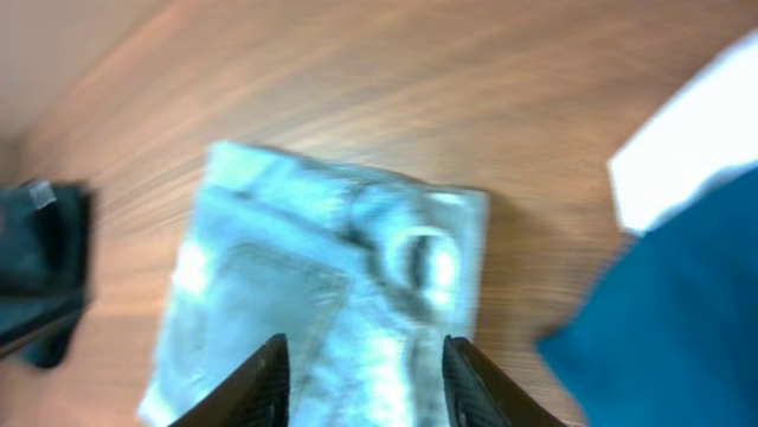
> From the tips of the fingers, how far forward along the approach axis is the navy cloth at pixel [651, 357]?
0.043 metres.
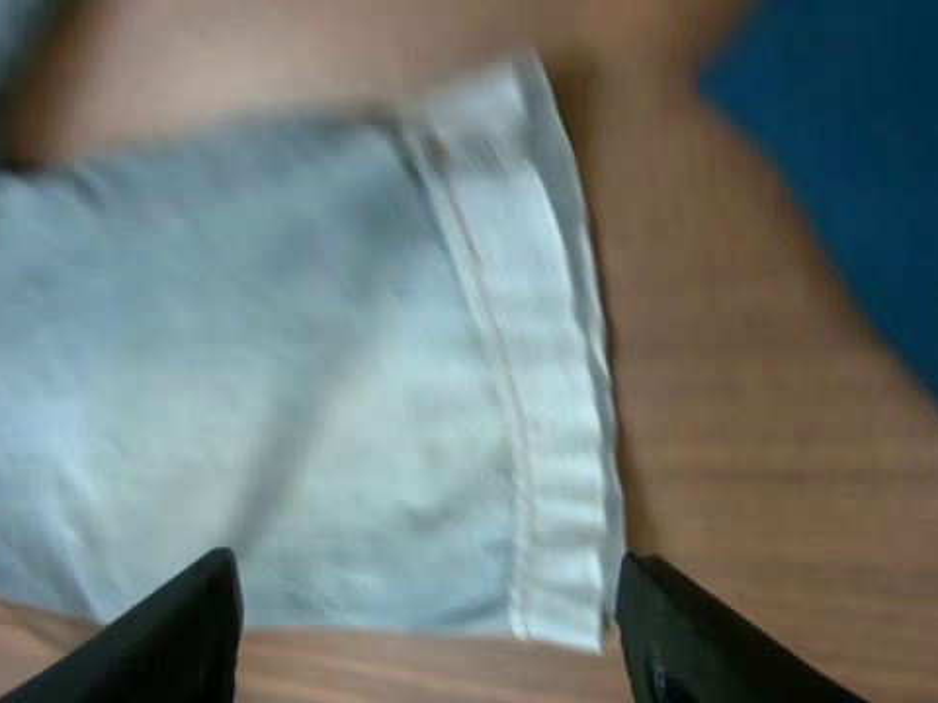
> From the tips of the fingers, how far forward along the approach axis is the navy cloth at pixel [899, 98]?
0.076 metres.
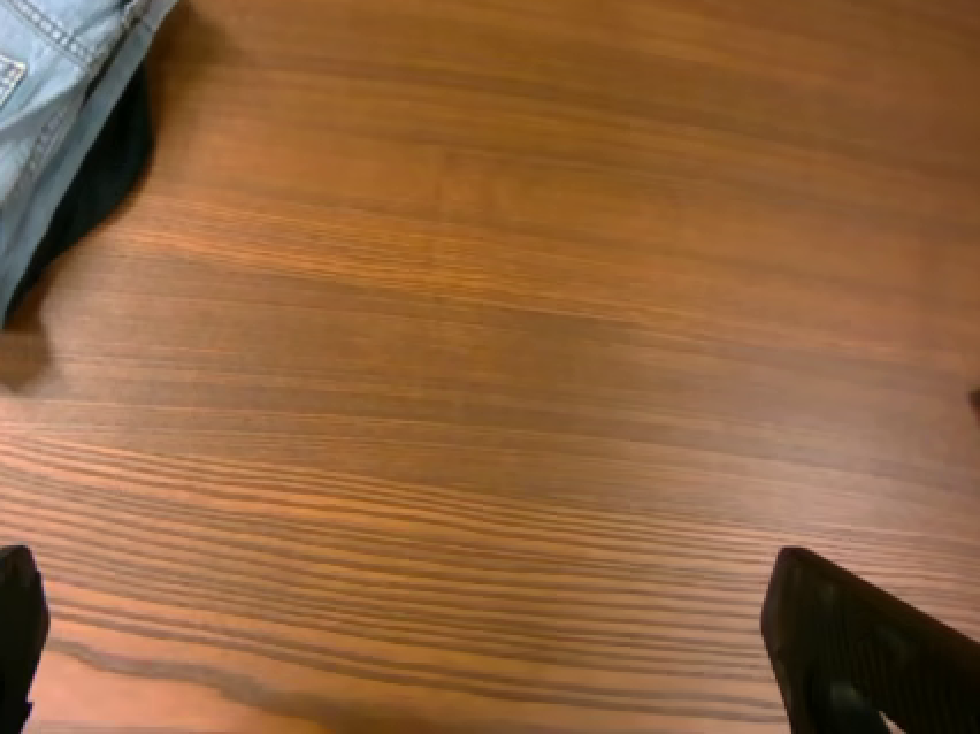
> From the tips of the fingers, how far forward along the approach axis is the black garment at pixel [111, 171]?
0.376 metres.
